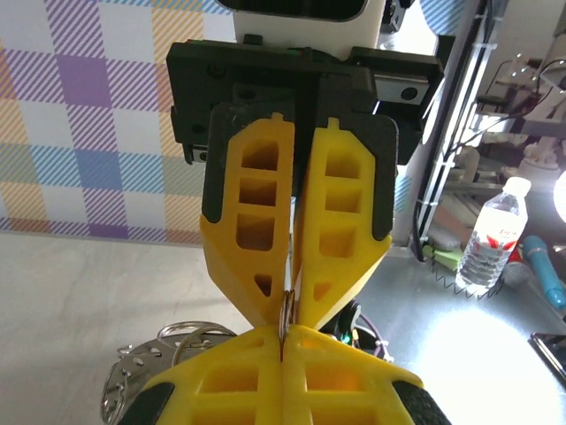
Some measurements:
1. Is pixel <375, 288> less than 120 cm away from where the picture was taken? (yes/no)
Yes
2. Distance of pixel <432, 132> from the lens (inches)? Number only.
26.4
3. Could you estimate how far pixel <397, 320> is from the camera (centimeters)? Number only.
59.2
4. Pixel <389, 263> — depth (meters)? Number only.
0.735
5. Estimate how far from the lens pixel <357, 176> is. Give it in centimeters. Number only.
10.6
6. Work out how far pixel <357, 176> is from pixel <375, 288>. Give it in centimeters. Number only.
59.7
